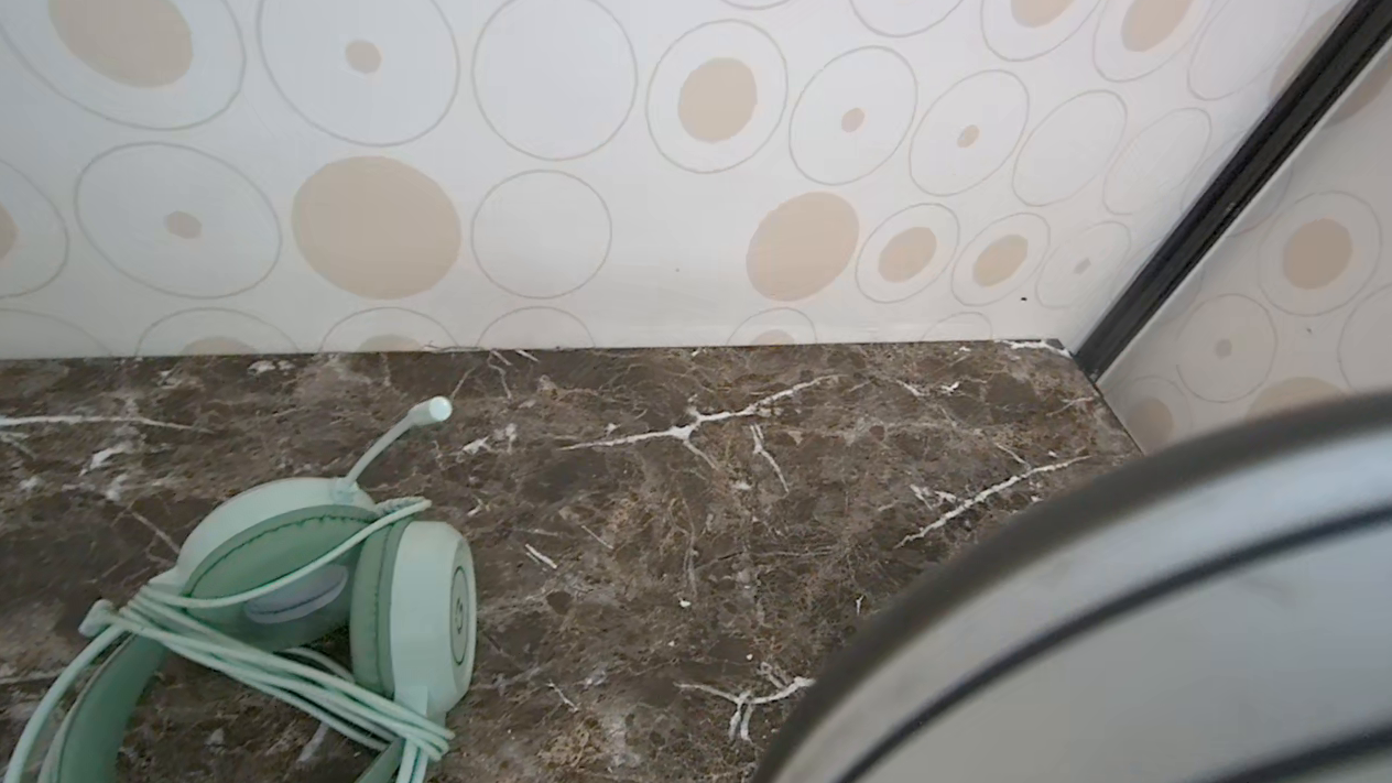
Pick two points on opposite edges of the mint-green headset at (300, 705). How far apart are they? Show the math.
Physical span ≈ 16.6 cm
Opposite edges: (122, 608), (425, 773)
Span in pixels = √((425 - 122)² + (773 - 608)²) = 345 px
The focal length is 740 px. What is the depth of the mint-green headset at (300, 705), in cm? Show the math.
Distance from the camera = focal length · physical span / span in pixels = 740 · 16.6 / 345 = 35.6 cm
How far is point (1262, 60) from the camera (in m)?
0.643
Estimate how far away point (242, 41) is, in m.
0.403
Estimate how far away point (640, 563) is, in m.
0.530
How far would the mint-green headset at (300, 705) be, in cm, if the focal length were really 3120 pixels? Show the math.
Distance from the camera = focal length · physical span / span in pixels = 3120 · 16.6 / 345 = 150.1 cm
